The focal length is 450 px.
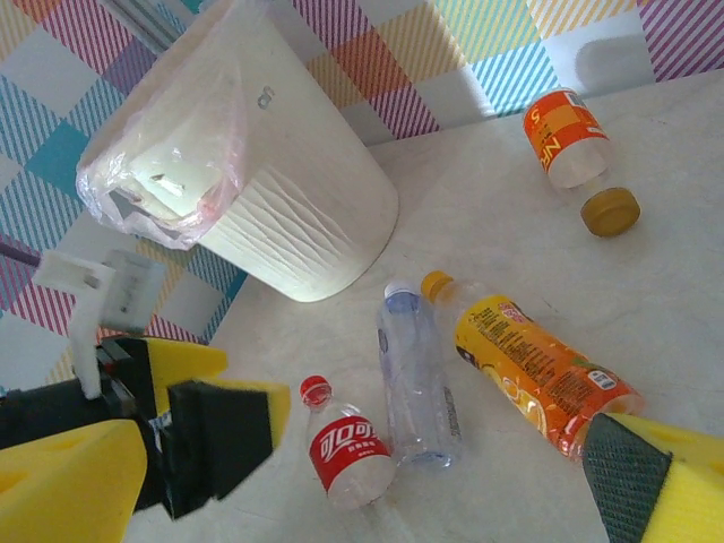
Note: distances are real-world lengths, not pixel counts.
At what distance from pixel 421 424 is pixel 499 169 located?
31.0cm

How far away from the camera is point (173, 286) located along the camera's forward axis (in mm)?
739

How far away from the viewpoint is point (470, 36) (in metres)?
0.492

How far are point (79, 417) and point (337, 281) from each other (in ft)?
1.187

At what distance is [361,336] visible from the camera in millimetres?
504

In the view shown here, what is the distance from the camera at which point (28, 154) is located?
1.950 ft

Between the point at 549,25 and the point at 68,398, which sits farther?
the point at 549,25

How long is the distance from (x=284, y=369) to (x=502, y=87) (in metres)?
0.436

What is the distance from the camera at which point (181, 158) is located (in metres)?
0.395

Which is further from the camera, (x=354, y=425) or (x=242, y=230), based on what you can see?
(x=242, y=230)

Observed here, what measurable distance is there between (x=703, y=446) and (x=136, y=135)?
0.411 meters

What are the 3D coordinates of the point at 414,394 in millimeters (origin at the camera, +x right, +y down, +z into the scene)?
(48, 100, 365)

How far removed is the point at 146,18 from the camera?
26.28 inches

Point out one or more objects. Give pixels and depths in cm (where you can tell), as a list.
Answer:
- red-label bottle (345, 454): 35.6 cm
- loose cap (611, 210): 35.1 cm
- liner (171, 158): 39.4 cm
- orange-label bottle (566, 140): 39.0 cm
- clear bottle (417, 379)
- juice bottle (532, 367): 29.7 cm

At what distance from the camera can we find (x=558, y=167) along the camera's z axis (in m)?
0.400

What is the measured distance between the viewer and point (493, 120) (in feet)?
1.848

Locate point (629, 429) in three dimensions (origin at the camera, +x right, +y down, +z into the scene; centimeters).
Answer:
(5.0, 2.8, 8.0)
